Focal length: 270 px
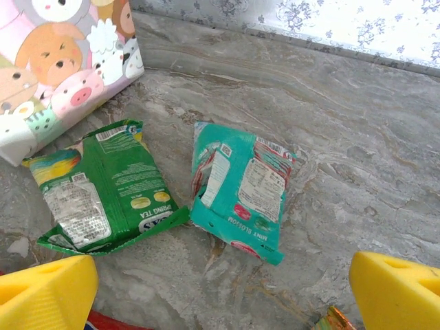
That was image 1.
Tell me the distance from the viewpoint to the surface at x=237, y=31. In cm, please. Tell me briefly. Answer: Its depth is about 48.5 cm.
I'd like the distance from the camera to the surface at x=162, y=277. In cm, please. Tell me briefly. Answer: Approximately 25.9 cm.
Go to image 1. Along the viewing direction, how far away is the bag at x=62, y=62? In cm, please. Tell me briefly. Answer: It's 27.3 cm away.
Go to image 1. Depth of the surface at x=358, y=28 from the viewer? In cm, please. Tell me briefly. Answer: 42.2 cm.
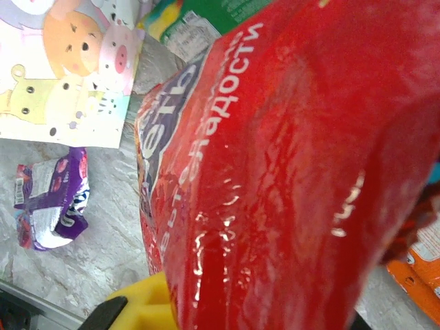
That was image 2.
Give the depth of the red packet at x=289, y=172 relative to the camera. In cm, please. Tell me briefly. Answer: 5.7 cm or so.
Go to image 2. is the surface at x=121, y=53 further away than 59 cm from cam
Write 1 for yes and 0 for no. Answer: 0
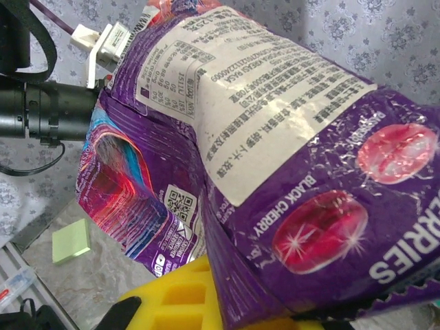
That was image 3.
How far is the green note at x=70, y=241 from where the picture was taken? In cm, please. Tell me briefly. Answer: It's 58.0 cm away.
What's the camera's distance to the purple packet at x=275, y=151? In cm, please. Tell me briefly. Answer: Approximately 5.5 cm.
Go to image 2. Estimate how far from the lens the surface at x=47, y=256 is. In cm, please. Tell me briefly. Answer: The camera is 37.9 cm from the surface at x=47, y=256.
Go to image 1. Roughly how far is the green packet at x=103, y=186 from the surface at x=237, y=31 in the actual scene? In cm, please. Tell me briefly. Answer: Looks like 37.6 cm.
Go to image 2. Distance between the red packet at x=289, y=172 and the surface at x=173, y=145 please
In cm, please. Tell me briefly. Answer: Somewhere around 3.8 cm.
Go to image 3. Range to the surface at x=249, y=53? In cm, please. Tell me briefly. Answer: I'd estimate 7.2 cm.
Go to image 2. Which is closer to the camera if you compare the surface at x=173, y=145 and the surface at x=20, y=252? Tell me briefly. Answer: Going with the surface at x=173, y=145.
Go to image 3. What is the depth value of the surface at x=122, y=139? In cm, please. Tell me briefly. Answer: The camera is 9.9 cm from the surface at x=122, y=139.
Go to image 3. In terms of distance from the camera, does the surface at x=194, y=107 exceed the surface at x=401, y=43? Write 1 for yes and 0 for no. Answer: 0
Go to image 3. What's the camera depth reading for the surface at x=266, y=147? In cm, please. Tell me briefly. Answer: I'd estimate 5.6 cm.
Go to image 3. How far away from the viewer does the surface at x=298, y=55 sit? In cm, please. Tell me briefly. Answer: 7.2 cm from the camera.
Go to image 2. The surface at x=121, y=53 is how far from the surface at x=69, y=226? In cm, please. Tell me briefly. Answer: Around 20.8 cm.
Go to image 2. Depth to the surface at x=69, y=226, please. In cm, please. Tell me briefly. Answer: The depth is 31.6 cm.
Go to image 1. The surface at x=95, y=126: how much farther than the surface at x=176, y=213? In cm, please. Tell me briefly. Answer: It's 8.4 cm deeper.
